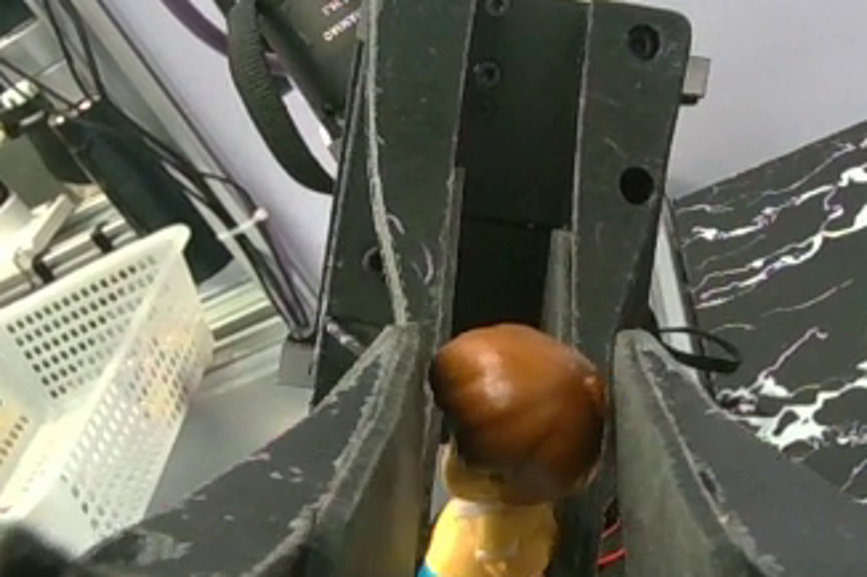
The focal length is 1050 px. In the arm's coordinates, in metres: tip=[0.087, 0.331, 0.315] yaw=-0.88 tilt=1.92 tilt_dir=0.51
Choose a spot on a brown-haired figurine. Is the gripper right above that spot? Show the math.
Brown-haired figurine: at (517, 392)
Going straight down, the gripper lands at: (519, 351)
Error right in the image ≈ 0.002 m
Error up in the image ≈ -0.015 m
Image right, in the arm's axes = (cos(yaw), sin(yaw)) = (cos(-0.88), sin(-0.88)) = (0.637, -0.771)
Image up, in the arm's axes = (-sin(yaw), cos(yaw)) = (0.771, 0.637)
Move = error right * image right + error up * image up = 0.002 * (0.637, -0.771) + (-0.015) * (0.771, 0.637) = (-0.010, -0.011) m
Target = tip + move = (0.087, 0.331) + (-0.010, -0.011) = (0.077, 0.320) m
Length of the move = sqrt((-0.010)^2 + (-0.011)^2) = 0.015 m
Lined up (within 0.02 m)? 0.015 < 0.02, so yes
